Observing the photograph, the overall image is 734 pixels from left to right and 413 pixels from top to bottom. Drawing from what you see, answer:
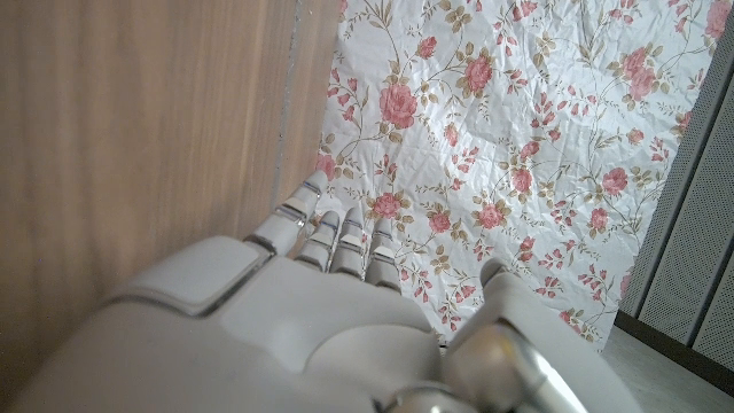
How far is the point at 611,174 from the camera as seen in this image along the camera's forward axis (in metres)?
0.58

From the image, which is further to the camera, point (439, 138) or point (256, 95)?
point (439, 138)

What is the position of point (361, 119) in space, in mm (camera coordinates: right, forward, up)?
(-20, 519, 181)

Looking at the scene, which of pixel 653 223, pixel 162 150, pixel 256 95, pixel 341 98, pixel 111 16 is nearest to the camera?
pixel 111 16

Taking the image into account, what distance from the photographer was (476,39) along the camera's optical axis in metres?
0.51

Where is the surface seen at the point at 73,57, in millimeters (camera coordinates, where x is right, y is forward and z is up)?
(-84, 72, 41)

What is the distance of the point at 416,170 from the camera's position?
54.6 cm

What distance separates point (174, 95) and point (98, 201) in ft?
0.17

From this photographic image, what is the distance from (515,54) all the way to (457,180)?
0.853 feet

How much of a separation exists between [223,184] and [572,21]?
28.04 inches

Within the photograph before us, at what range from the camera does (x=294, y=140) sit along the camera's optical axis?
0.32 metres

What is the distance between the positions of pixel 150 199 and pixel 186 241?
0.04 meters

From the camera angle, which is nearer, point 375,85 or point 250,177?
point 250,177

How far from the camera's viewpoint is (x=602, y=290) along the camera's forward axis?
2.082 ft

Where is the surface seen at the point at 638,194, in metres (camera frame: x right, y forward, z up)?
(0.626, 0.599, 0.047)

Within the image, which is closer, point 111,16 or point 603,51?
point 111,16

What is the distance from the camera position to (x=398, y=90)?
0.51 metres

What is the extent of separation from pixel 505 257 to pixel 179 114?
63.8 centimetres

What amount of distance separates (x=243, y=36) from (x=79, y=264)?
13.8cm

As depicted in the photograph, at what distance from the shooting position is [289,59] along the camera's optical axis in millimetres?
247

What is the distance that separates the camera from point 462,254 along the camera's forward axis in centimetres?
59.2

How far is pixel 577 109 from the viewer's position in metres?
0.55

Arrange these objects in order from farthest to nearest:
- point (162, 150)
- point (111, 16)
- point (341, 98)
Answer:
point (341, 98) > point (162, 150) > point (111, 16)
